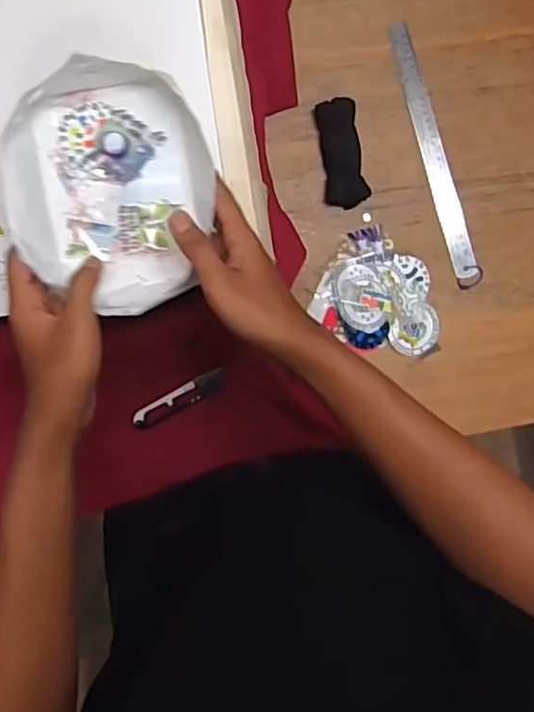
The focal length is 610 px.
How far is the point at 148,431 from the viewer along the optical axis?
2.422 ft

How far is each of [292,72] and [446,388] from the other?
42.9 cm

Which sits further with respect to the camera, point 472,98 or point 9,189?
point 472,98

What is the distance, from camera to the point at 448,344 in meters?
0.75

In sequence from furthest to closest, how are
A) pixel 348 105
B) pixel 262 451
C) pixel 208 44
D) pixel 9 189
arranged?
pixel 262 451
pixel 348 105
pixel 208 44
pixel 9 189

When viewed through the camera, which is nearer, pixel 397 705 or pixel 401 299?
pixel 397 705

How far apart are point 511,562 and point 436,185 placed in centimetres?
46.9

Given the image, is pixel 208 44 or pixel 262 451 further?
pixel 262 451

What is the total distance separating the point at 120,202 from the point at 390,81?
411 mm

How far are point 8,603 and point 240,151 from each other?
39.2 centimetres

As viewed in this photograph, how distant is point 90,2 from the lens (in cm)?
52.8

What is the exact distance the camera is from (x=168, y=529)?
586 mm

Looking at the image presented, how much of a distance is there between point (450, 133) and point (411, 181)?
0.257 ft

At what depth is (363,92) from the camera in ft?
2.32

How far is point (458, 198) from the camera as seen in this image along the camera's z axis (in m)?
0.73

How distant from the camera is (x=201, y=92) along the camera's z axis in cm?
53.8

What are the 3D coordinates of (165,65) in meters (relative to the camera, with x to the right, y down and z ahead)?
(-0.097, -0.276, 0.534)

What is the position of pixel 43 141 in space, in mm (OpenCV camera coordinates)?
(-188, -180, 481)

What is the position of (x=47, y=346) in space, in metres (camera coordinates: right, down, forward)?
(-0.157, -0.009, 0.439)

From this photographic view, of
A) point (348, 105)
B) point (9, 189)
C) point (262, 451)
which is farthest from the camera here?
point (262, 451)

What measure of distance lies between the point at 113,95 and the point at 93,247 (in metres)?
0.13

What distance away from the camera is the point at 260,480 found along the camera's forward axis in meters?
0.57

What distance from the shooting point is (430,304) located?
734 millimetres
